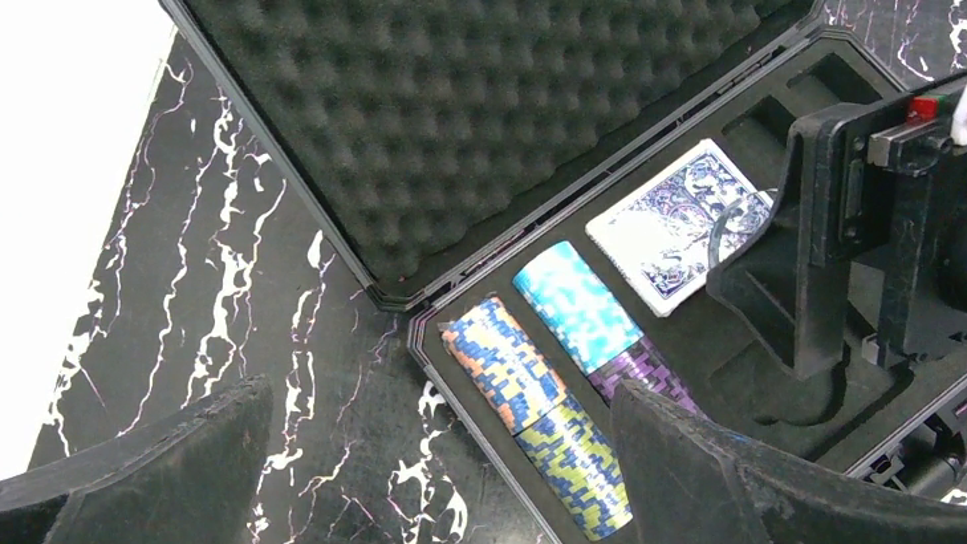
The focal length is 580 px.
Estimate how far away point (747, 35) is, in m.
0.354
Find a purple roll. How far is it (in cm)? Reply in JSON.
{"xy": [636, 365], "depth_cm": 29.7}
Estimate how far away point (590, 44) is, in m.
0.317
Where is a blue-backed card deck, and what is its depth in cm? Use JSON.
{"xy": [651, 231], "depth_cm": 32.0}
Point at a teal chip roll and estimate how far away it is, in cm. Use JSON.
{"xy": [577, 308], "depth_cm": 30.8}
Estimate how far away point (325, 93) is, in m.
0.273
